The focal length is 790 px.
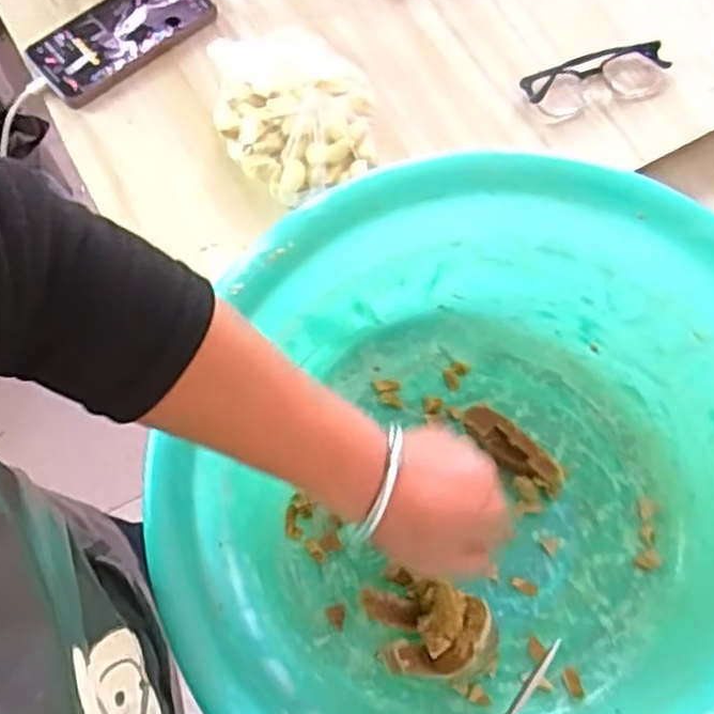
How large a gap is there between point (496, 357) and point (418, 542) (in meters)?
0.25

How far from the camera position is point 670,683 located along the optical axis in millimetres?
532

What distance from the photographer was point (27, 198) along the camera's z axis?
0.32m

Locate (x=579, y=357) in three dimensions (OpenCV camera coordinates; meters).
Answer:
(0.181, 0.000, 0.644)

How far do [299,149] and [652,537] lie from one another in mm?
411

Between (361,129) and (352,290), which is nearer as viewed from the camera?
(352,290)

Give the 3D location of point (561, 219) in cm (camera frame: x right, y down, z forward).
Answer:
(14.1, -9.5, 54.7)

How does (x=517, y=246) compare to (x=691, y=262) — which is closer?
(x=691, y=262)

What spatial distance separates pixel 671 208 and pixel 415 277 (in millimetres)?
185

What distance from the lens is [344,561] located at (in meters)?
0.60

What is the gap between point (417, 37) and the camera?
0.73 m

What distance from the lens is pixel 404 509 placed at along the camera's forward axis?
44.0cm

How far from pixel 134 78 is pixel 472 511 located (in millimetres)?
485

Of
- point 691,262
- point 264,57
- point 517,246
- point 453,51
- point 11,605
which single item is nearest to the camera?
point 11,605

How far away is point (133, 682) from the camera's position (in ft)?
1.16

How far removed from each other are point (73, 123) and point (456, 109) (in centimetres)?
34.1

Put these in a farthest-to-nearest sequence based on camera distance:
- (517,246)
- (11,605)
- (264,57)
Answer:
(264,57)
(517,246)
(11,605)

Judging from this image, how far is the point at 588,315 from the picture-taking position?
0.61 m

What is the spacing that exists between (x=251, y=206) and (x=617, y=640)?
0.44m

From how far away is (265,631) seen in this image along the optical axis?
504 millimetres

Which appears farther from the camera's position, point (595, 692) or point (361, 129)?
point (361, 129)

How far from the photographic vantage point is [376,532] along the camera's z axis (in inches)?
17.40

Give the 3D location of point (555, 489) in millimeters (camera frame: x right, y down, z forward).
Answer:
(145, 97, 581)
